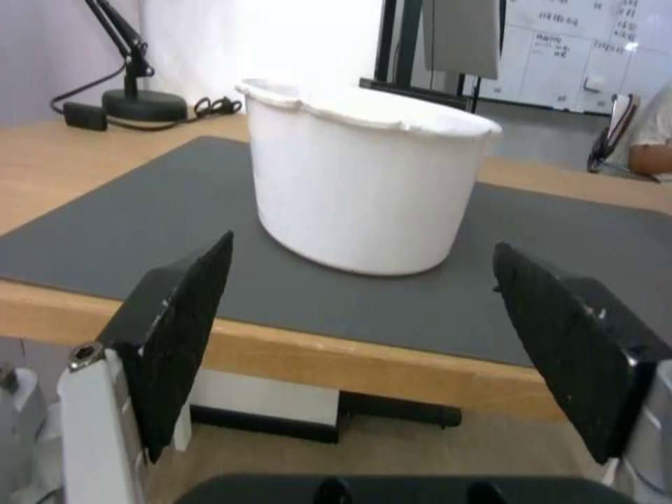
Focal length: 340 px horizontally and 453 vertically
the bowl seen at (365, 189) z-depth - 24 centimetres
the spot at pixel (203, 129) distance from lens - 63 centimetres
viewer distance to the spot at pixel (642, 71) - 264 centimetres
